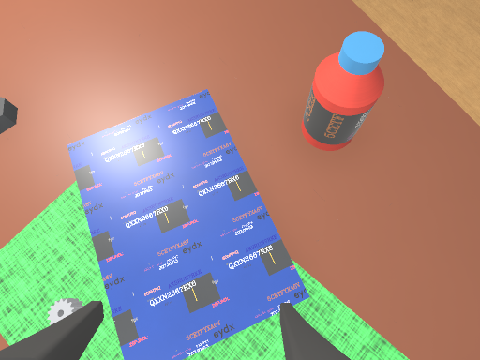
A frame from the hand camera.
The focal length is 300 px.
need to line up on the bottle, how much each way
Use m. right 0.106 metres, up 0.113 metres
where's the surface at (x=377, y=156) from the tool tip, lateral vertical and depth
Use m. right 0.167 metres, up 0.053 metres, forward 0.188 metres
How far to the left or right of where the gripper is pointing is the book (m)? left 0.035 metres
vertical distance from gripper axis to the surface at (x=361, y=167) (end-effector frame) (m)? up 0.042 metres
